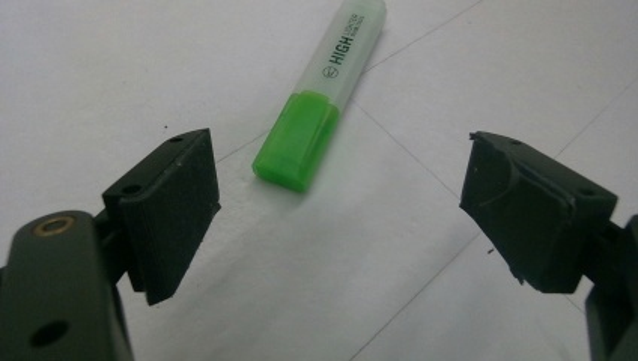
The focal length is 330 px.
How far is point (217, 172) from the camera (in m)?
0.14
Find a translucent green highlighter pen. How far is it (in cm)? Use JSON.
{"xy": [294, 148], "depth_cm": 13.2}
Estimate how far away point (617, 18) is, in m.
0.20
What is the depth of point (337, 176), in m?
0.14
